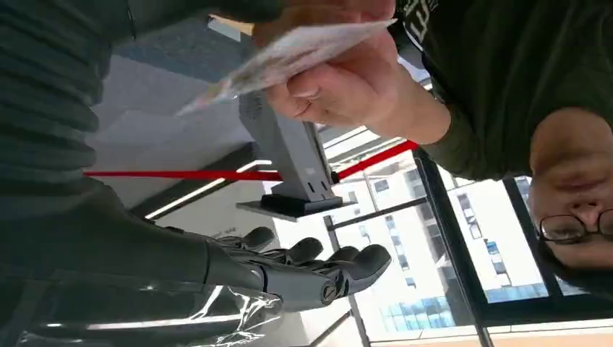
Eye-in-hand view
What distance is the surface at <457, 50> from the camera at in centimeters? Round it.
67 cm
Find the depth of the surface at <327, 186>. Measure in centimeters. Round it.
132 cm
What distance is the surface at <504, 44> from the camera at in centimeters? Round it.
61 cm
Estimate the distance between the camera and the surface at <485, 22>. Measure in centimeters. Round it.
62 cm
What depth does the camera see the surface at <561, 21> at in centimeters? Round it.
56 cm
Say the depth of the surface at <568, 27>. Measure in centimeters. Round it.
56 cm
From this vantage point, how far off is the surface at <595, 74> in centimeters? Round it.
54 cm
